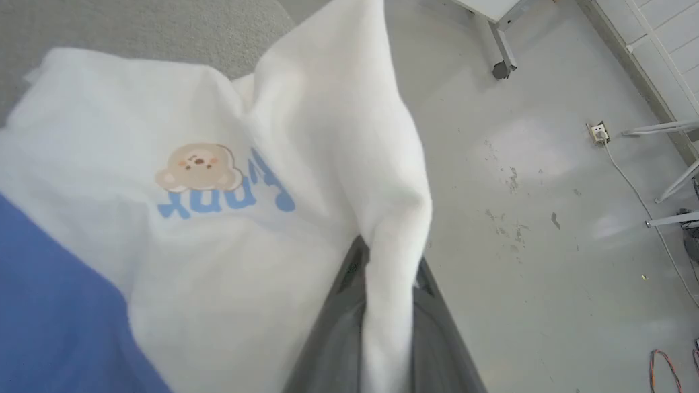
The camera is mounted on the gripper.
### Distance of the garment at x=210, y=254 from the lens?
12.5 cm

### What's the spatial distance between the garment at x=210, y=254 and point x=417, y=11?
117.4 cm

### Calculate the distance from point x=694, y=52 to point x=654, y=23.
29.6 cm

### Which has the larger depth value, point x=88, y=152 or point x=694, y=52?
point x=694, y=52

### please estimate depth for point x=93, y=158
12.3 cm

